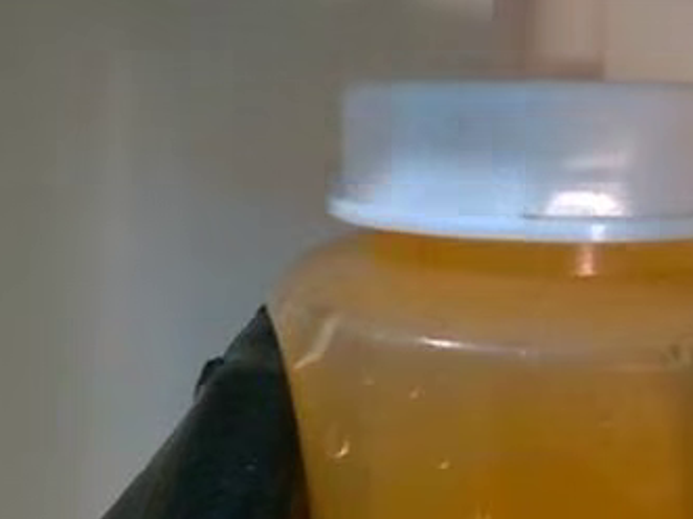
> Guess how far the spot at pixel [189, 459] is from the lens. I need it in metres. Reply in plain English.
0.065 metres.
> What depth does the camera see the spot at pixel [371, 388] at, in metres? Reply in plain English.
About 0.062 metres.
> Could you tell me how far apart the spot at pixel [189, 459] and the spot at pixel [641, 492] really are, in metres? Reply in plain English.
About 0.034 metres.
